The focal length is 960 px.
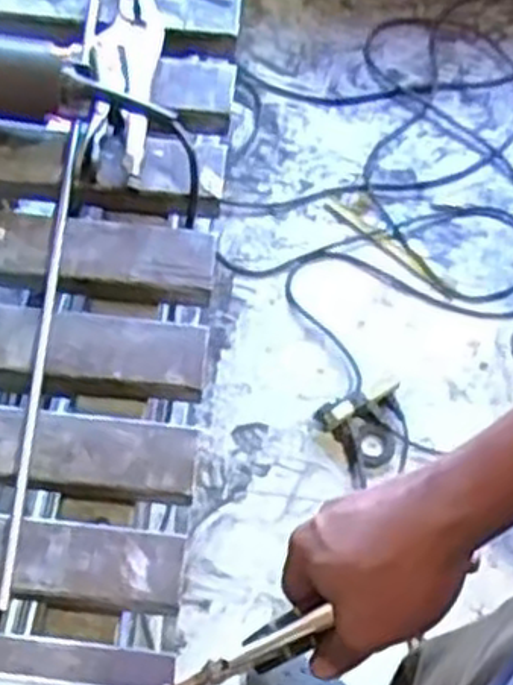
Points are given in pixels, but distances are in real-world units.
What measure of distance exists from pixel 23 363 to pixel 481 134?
1401 millimetres

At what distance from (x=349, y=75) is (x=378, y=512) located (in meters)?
1.551

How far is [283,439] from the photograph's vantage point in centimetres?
157.2

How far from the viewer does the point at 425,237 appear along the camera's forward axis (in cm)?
177.5

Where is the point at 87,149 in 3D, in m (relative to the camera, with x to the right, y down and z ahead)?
(-0.125, -0.137, 0.726)

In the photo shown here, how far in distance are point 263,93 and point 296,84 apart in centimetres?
7.0

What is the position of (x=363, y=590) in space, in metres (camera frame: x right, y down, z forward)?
(0.056, 0.129, 0.497)

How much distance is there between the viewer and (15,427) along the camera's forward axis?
0.614 metres

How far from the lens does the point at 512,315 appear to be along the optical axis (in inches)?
67.07

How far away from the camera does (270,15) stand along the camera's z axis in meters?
1.966

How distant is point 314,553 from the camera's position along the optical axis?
20.35 inches

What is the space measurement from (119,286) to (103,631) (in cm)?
24.2

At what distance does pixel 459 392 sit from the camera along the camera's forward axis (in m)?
1.654

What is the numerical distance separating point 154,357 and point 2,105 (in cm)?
21.3

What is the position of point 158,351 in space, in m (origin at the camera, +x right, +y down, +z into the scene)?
(-0.067, 0.007, 0.655)

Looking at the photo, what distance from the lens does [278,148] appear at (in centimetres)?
184.8

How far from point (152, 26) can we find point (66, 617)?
456mm

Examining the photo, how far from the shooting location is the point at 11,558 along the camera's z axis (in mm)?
571
